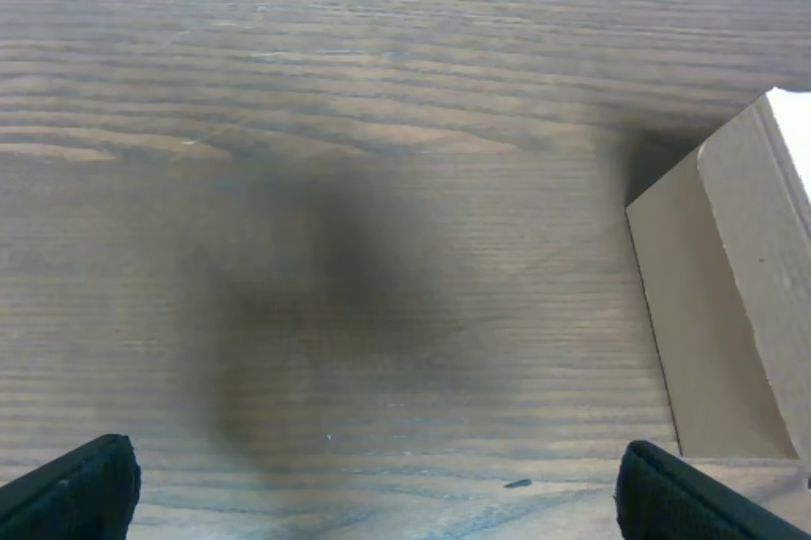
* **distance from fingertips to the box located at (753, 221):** 19 cm
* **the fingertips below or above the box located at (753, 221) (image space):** below
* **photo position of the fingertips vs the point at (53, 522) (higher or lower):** higher
